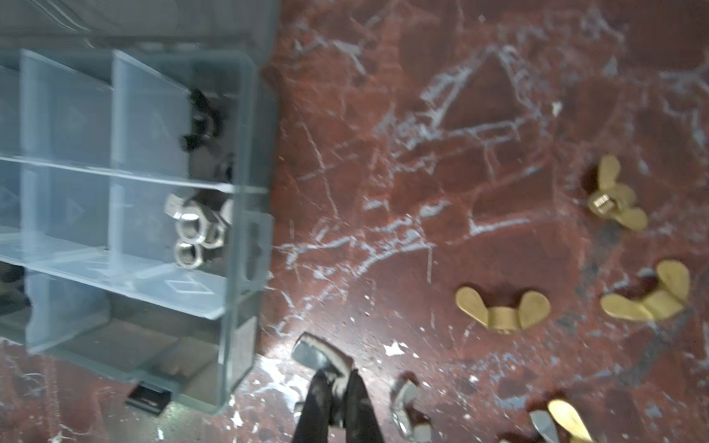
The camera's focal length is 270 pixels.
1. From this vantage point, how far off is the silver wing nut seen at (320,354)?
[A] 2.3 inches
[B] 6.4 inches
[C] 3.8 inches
[C]
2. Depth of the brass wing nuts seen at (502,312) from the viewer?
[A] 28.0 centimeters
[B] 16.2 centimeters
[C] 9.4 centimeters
[B]
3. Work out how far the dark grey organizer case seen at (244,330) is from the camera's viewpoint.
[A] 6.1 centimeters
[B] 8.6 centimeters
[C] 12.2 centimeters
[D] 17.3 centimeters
[D]
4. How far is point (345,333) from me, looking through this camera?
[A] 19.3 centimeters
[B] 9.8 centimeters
[A]
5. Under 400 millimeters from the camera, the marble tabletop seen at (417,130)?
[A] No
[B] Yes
[B]
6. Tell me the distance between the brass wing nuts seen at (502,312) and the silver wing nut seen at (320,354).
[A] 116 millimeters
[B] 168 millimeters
[A]
